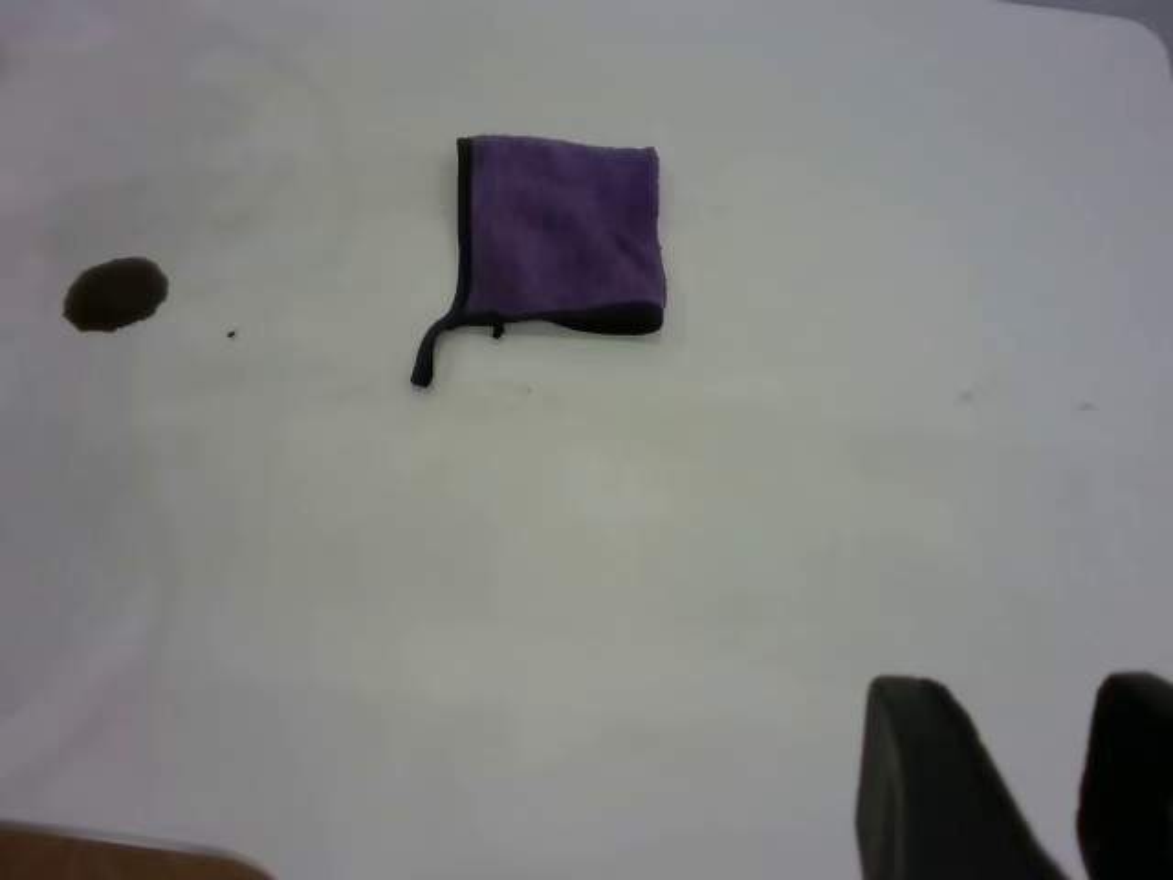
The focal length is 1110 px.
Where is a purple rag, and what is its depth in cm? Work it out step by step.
Pixel: (559, 235)
Opposite edges: (459, 261), (662, 261)
Size in pixels = 662 - 459 = 203 px
Actual size ≈ 10.7 cm
Depth = focal length * actual size / size in pixels = 1110 * 10.7 / 203 = 58.5 cm
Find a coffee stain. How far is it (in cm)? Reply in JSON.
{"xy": [116, 294], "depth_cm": 57.4}
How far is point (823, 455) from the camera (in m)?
0.542
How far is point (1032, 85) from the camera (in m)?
0.673
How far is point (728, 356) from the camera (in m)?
0.569
